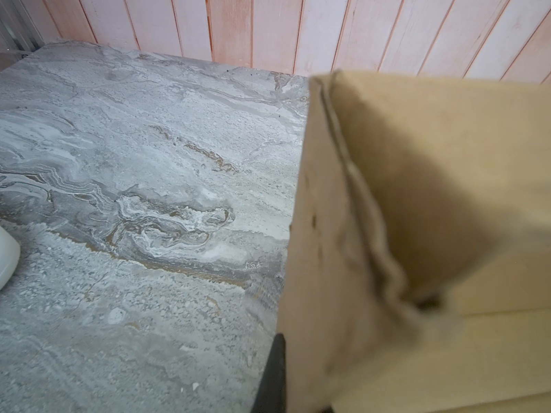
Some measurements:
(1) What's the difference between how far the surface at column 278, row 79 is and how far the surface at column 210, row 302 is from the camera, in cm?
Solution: 21.2 cm
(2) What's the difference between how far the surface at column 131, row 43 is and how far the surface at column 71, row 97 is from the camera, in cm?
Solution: 9.4 cm
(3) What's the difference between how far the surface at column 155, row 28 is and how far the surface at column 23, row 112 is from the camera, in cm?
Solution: 10.0 cm
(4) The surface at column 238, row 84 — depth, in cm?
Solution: 36.1 cm
